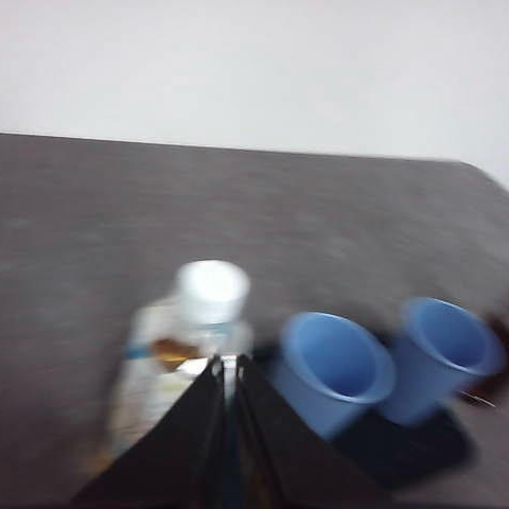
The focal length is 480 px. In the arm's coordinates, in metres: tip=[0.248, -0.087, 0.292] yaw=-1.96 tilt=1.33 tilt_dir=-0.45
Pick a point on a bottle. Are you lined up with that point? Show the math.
Bottle: pixel (191, 326)
Going straight down, the gripper lands: below the image
Gap right in the image: about -0.002 m
Gap up in the image: about 0.095 m
Image right, in the arm's axes = (cos(yaw), sin(yaw)) = (cos(-1.96), sin(-1.96)) = (-0.379, -0.925)
Image up, in the arm's axes = (-sin(yaw), cos(yaw)) = (0.925, -0.379)
Move = gap right * image right + gap up * image up = -0.002 * (-0.379, -0.925) + 0.095 * (0.925, -0.379) = (0.089, -0.034) m
Goal = tip + move = (0.248, -0.087) + (0.089, -0.034) = (0.337, -0.121) m
Length of the move = sqrt(0.089^2 + (-0.034)^2) = 0.095 m
Lined up (within 0.02 m)? 0.095 >= 0.02, so no
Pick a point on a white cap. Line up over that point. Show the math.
White cap: pixel (212, 286)
Going straight down, the gripper lands: below the image
Gap right in the image: about 0.003 m
Gap up in the image: about 0.101 m
Image right, in the arm's axes = (cos(yaw), sin(yaw)) = (cos(-1.96), sin(-1.96)) = (-0.379, -0.925)
Image up, in the arm's axes = (-sin(yaw), cos(yaw)) = (0.925, -0.379)
Move = gap right * image right + gap up * image up = 0.003 * (-0.379, -0.925) + 0.101 * (0.925, -0.379) = (0.092, -0.041) m
Goal = tip + move = (0.248, -0.087) + (0.092, -0.041) = (0.340, -0.128) m
Length of the move = sqrt(0.092^2 + (-0.041)^2) = 0.101 m
Lined up to begin with (within 0.02 m)? 0.101 >= 0.02, so no
